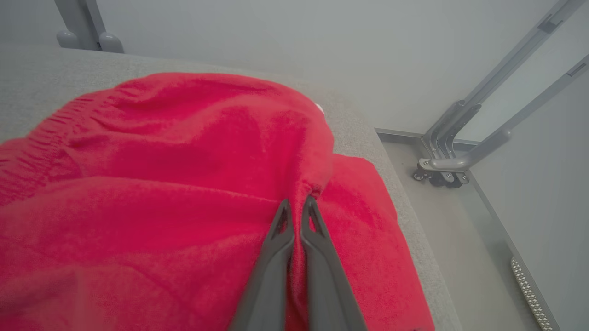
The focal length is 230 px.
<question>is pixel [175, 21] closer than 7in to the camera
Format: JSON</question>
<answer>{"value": false}</answer>
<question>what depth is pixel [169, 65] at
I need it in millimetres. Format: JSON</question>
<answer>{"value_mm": 262}</answer>
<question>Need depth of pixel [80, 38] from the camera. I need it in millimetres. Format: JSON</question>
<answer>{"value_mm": 416}</answer>
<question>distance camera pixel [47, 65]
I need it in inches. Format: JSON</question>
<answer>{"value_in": 8.9}</answer>
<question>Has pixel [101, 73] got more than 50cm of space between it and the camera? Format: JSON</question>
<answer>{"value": false}</answer>
